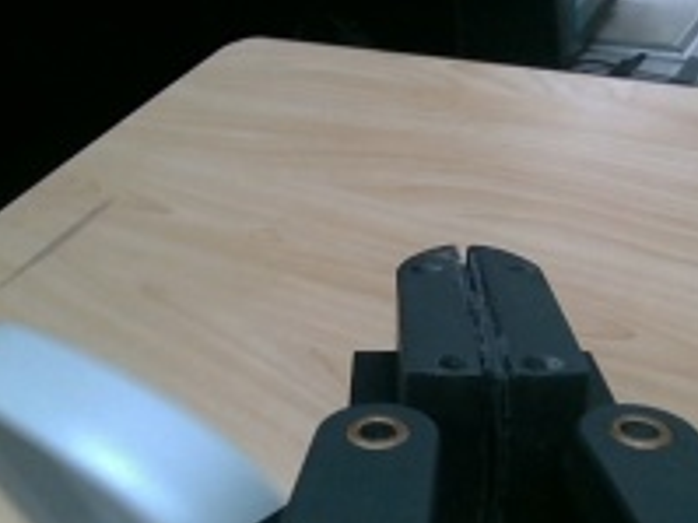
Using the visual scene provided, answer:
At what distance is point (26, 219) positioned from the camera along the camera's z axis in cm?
49.1

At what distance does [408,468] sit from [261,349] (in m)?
0.29

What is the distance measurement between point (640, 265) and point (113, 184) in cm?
32.7

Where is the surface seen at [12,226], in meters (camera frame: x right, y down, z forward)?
(-0.209, -0.022, 0.490)

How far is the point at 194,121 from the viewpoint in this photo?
1.744 feet

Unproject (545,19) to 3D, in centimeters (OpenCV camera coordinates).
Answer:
(37.9, -46.6, 144.7)

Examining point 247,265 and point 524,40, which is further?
point 524,40

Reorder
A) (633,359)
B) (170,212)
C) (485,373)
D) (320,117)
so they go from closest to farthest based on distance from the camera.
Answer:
(485,373) < (633,359) < (170,212) < (320,117)

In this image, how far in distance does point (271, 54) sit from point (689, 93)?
1.001ft

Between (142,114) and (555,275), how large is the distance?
0.35 meters

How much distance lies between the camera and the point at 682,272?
316mm

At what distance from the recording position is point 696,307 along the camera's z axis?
0.984ft

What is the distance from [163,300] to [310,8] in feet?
3.41

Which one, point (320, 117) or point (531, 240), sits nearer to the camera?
point (531, 240)

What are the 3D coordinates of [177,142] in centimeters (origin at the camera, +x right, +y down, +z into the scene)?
(-11.3, -7.9, 51.6)

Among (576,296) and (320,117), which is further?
(320,117)

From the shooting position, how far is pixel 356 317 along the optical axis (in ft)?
1.14

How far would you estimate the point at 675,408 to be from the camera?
0.27m

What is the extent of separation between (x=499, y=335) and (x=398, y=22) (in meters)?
1.36

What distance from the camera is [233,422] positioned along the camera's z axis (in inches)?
12.66

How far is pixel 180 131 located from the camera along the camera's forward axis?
52.5cm

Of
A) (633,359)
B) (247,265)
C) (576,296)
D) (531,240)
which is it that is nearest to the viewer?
(633,359)

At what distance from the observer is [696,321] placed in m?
0.29
